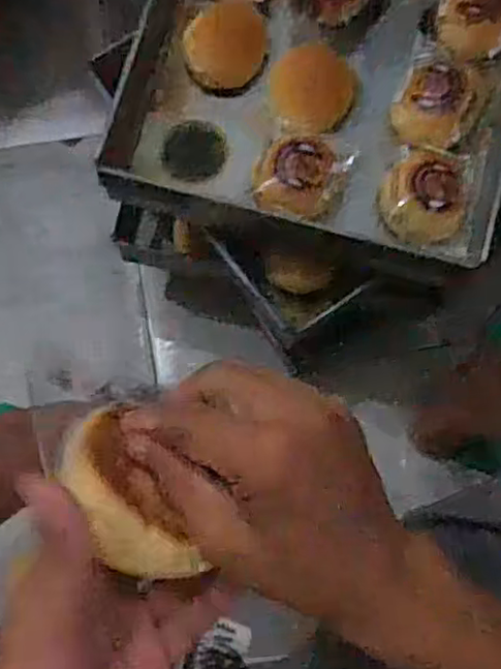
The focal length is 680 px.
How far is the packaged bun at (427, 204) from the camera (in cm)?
72.2
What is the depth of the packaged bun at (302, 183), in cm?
73.6
